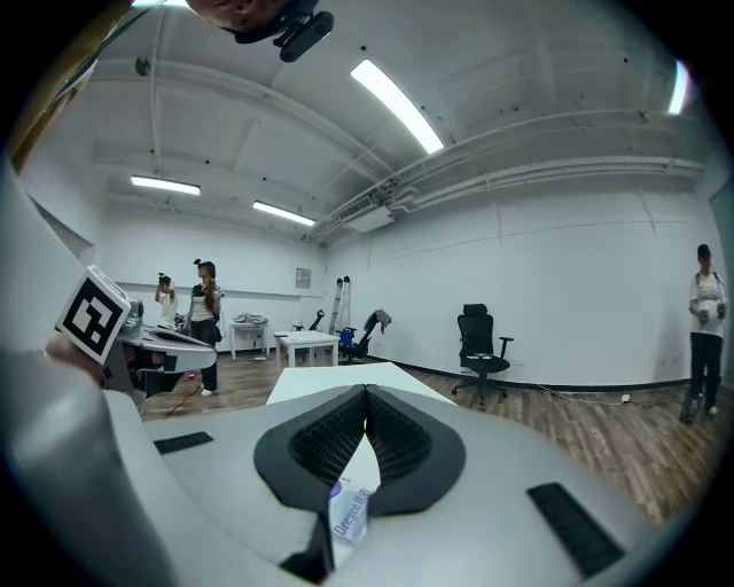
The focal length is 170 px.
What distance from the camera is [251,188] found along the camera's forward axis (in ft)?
8.66

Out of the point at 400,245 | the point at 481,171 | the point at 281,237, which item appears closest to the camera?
the point at 481,171

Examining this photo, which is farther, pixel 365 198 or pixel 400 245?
pixel 400 245

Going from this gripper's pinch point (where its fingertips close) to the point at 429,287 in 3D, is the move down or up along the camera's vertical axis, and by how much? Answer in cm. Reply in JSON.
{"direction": "up", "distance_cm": 22.6}

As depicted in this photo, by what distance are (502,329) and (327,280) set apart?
14.434 ft

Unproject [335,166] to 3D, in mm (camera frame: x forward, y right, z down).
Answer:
(2502, -531, -2235)

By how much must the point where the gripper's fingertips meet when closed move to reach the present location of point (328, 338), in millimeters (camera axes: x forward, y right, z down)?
(1786, -423, 420)

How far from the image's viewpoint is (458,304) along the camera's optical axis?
2509mm

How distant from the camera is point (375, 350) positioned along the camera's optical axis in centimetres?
358.6

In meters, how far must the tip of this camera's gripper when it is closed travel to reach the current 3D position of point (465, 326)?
2.50

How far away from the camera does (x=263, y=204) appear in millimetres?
2483

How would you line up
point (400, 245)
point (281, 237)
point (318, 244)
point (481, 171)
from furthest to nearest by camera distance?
point (318, 244)
point (281, 237)
point (400, 245)
point (481, 171)

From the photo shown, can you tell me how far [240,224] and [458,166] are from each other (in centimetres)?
464.7

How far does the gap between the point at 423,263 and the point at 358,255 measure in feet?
5.86

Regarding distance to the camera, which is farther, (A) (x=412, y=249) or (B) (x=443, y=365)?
(A) (x=412, y=249)

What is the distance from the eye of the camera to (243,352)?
341.2 centimetres

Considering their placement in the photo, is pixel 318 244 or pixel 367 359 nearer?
pixel 367 359

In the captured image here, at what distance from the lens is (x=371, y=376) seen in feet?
2.61

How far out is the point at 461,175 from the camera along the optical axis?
231.9cm

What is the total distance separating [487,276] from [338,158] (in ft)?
9.29

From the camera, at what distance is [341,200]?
11.156 feet

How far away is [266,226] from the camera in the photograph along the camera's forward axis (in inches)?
142.85

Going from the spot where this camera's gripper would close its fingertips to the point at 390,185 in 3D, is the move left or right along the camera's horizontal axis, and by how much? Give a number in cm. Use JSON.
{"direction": "right", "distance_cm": 35.3}

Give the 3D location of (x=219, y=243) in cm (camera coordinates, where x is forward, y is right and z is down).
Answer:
(304.2, -326.8, -119.4)

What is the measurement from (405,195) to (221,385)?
13.481ft

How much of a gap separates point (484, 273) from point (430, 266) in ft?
2.99

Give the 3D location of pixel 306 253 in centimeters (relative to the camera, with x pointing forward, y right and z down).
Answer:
(464.2, -169.3, -122.7)
